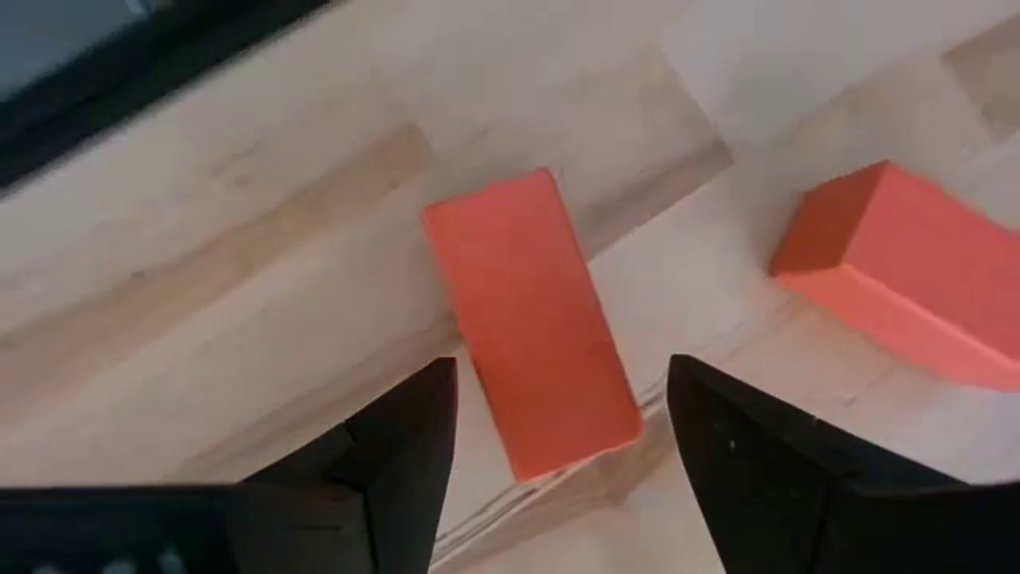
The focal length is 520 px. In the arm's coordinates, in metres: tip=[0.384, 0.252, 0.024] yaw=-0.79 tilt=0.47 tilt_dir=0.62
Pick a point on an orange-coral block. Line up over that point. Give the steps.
Orange-coral block: pixel (529, 324)
Spot straight below the gripper: (567, 376)
Gap right in the picture ~ -0.008 m
Gap up in the picture ~ 0.011 m
Picture right, in the arm's axes = (cos(yaw), sin(yaw)) = (cos(-0.79), sin(-0.79)) = (0.704, -0.710)
Picture up, in the arm's axes = (-sin(yaw), cos(yaw)) = (0.710, 0.704)
Move = gap right * picture right + gap up * picture up = -0.008 * (0.704, -0.710) + 0.011 * (0.710, 0.704) = (0.002, 0.013) m
New position = tip + move = (0.384, 0.252) + (0.002, 0.013) = (0.386, 0.265) m
Distance to move = sqrt(0.002**2 + 0.013**2) = 0.013 m
Lined up already (within 0.02 m)? 0.013 < 0.02, so yes
